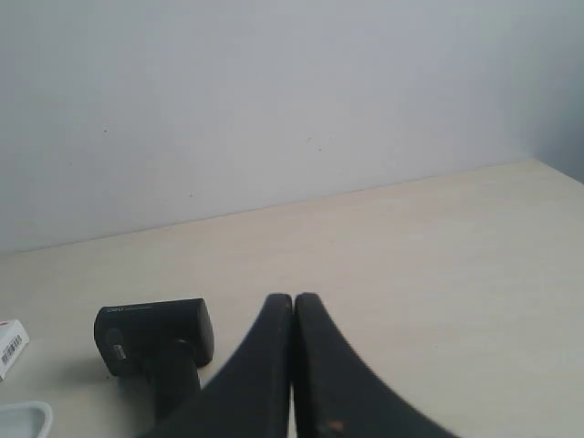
The gripper's remaining advance to be level with the barcode scanner near x=156, y=342 is 22 cm.
Measured against the claw, the barcode scanner near x=156, y=342 lies left.
